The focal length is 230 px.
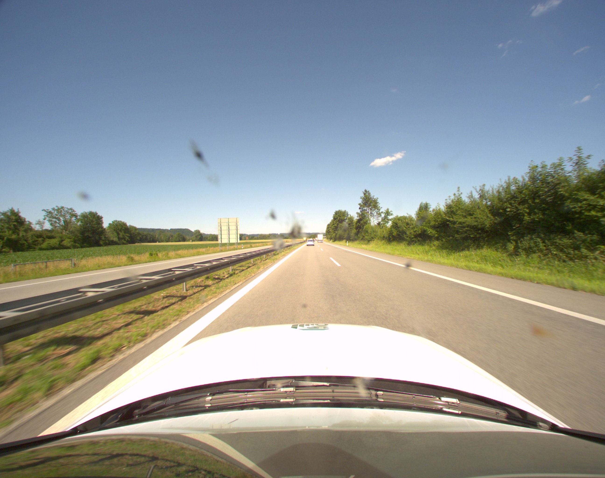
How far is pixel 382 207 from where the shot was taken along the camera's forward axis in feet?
173

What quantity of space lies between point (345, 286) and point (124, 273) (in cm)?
1335

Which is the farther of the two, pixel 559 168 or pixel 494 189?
pixel 494 189

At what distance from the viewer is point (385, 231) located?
38073 mm

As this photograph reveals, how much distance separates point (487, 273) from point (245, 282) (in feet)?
33.5

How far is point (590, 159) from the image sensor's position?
403 inches

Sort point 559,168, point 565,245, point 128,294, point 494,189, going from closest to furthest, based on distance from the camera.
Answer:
point 128,294, point 565,245, point 559,168, point 494,189

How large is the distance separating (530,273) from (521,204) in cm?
569

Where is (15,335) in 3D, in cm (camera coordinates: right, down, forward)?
(-334, 111, 259)

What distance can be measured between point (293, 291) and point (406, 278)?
4594 mm

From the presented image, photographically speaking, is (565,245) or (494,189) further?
(494,189)

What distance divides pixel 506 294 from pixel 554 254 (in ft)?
23.8

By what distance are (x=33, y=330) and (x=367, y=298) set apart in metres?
5.73

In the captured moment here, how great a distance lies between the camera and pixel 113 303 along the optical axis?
3.90 m

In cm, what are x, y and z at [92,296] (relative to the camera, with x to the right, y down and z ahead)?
(-391, 106, 413)

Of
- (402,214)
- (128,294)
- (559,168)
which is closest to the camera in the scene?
(128,294)

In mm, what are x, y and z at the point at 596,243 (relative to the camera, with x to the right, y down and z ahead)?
(11670, 218, 9118)

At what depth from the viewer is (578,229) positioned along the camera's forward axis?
9872 millimetres

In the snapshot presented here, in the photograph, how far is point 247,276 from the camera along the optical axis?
9349 mm

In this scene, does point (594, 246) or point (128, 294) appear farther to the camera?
point (594, 246)

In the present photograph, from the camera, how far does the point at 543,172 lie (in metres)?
11.9

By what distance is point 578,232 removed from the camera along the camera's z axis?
9826 millimetres

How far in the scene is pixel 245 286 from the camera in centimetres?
747
